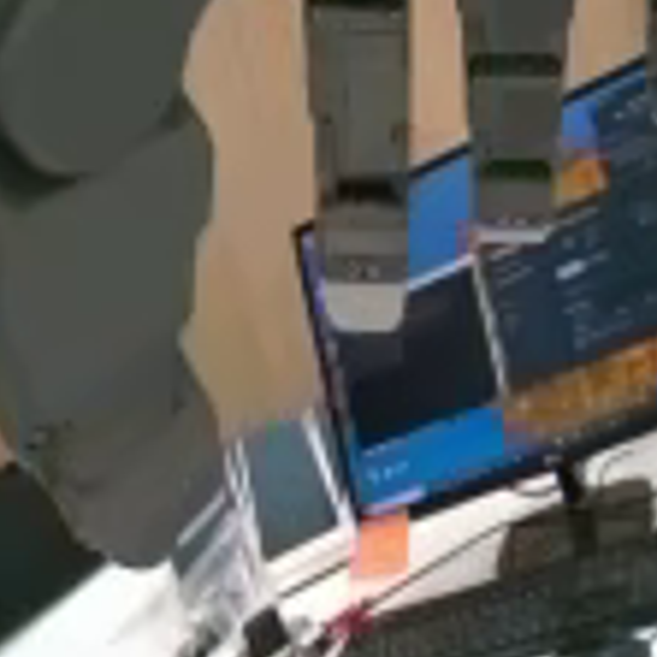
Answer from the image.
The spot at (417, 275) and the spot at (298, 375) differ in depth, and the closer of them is the spot at (417, 275).
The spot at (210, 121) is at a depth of 2.91 m.
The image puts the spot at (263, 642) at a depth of 1.06 m.
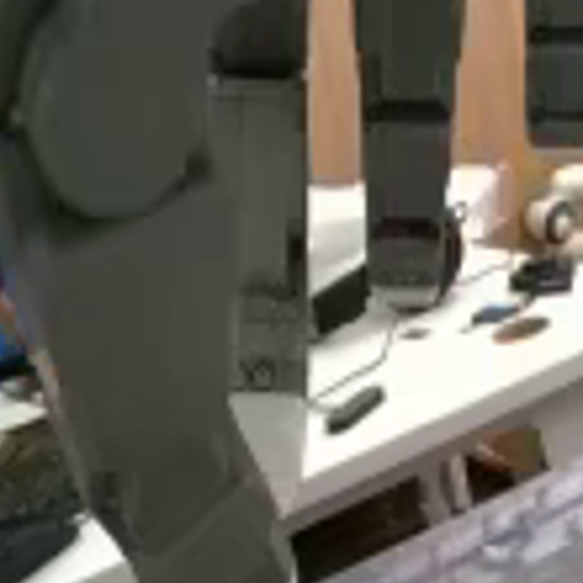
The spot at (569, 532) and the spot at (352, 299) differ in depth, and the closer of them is the spot at (569, 532).
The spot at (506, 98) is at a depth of 2.57 m.
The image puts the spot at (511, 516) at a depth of 0.29 m.
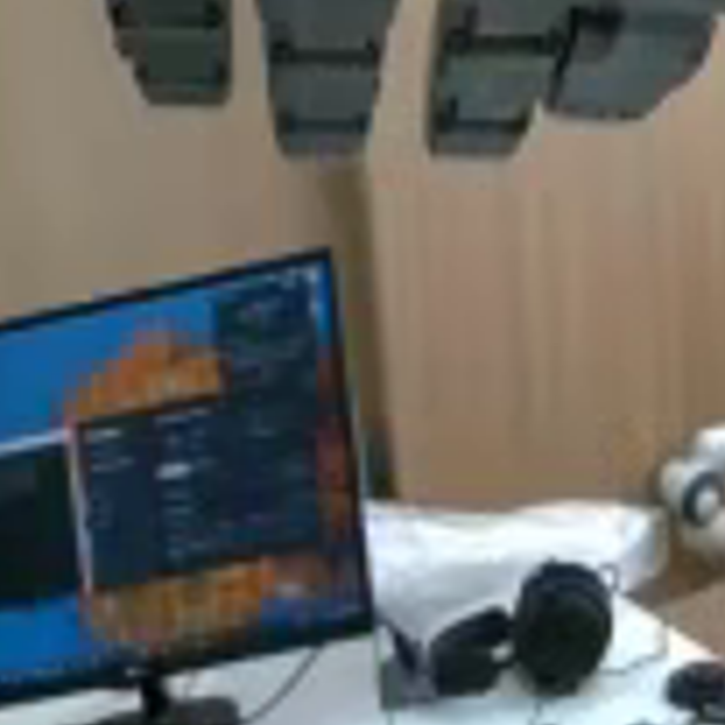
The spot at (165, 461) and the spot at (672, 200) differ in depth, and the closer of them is the spot at (165, 461).
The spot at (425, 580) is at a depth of 1.15 m.
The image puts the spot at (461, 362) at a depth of 2.65 m.
